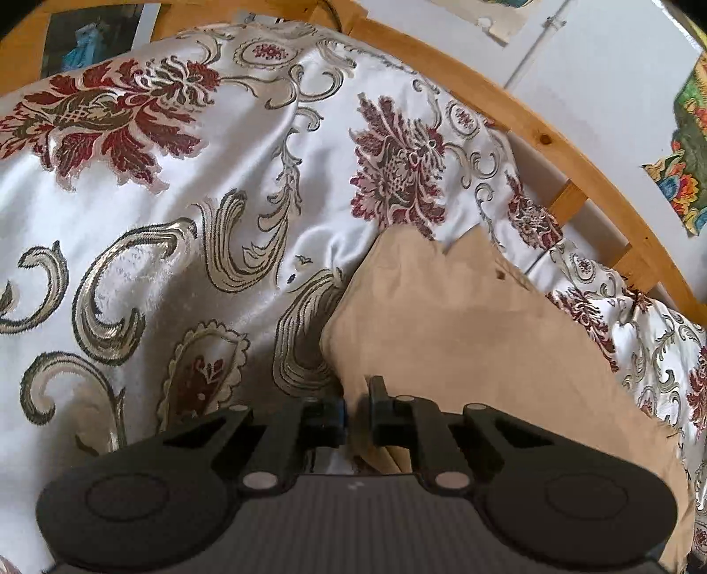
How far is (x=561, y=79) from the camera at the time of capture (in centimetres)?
39.6

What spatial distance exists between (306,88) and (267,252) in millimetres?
161

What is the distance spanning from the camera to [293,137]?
22.6 cm

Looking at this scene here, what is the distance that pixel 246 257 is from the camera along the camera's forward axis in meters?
0.179

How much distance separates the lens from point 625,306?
0.433 metres

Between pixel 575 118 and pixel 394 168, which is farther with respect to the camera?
pixel 575 118

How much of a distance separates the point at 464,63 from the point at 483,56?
0.221ft

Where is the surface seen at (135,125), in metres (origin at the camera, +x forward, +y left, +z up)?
(0.134, 0.127, 0.104)

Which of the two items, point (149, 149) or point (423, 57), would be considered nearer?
point (149, 149)

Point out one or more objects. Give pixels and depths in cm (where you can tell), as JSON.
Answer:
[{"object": "bedspread", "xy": [177, 247], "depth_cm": 13.5}, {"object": "tan garment", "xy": [477, 334]}, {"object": "brightly coloured cloth", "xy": [689, 176]}, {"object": "white wall", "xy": [597, 78]}]

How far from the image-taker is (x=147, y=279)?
124 millimetres

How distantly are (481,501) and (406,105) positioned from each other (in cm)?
38.4

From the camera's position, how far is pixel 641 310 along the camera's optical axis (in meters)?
0.431

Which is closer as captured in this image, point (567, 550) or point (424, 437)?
point (567, 550)

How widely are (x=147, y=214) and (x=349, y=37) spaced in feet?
1.267

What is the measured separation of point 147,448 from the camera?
0.208ft

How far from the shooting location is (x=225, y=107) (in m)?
0.189

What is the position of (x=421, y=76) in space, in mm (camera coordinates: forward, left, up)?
(362, -86, 315)
